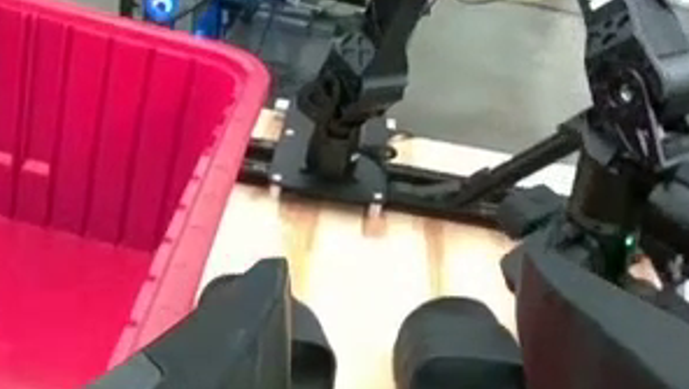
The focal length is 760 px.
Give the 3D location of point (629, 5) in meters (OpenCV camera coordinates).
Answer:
(0.198, -0.132, 0.518)

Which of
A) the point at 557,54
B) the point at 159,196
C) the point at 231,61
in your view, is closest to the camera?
the point at 231,61

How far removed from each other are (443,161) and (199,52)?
441 mm

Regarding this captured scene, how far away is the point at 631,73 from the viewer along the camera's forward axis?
51.7 cm

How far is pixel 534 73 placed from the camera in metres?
3.91

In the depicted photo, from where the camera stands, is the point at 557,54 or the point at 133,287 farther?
the point at 557,54

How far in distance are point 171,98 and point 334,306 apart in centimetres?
22.8

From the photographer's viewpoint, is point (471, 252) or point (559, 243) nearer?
point (559, 243)

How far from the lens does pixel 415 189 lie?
0.83 metres

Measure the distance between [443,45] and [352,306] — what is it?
11.497ft

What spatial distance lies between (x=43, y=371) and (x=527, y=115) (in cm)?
311.7

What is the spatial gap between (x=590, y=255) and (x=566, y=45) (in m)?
4.15

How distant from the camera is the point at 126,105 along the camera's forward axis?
23.71 inches

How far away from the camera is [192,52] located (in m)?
0.58

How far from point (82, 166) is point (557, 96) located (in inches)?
132.12

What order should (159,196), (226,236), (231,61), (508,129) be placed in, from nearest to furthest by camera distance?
(231,61)
(159,196)
(226,236)
(508,129)

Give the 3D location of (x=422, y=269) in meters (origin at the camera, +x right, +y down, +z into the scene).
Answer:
(0.076, 0.072, 0.742)

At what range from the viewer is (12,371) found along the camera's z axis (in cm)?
53.1

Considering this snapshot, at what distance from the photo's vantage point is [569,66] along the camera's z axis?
412.4cm

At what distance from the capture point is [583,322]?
0.08 m

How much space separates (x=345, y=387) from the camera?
59.0 centimetres

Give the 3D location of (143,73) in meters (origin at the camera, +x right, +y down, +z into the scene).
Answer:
(-0.158, -0.095, 0.588)

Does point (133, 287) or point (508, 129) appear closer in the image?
point (133, 287)
